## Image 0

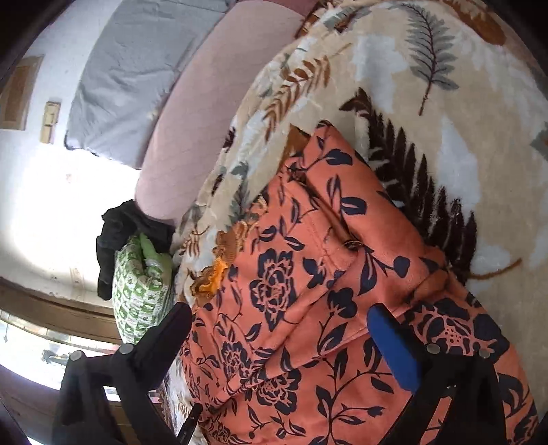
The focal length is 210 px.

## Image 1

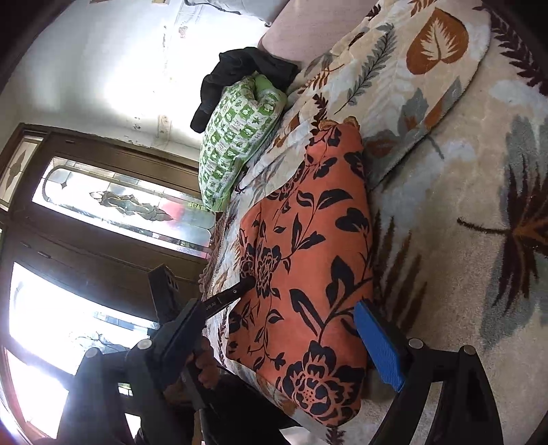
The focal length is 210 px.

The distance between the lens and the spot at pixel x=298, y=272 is eighteen centimetres.
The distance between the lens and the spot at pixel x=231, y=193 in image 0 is thirty-five centimetres.
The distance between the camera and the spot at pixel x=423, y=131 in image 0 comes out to twelve centimetres.
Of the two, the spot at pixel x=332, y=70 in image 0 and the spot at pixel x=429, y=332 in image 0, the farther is the spot at pixel x=332, y=70 in image 0.
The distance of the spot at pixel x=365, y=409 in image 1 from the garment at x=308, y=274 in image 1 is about thirteen centimetres.
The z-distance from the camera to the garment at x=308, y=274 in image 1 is seventeen centimetres.
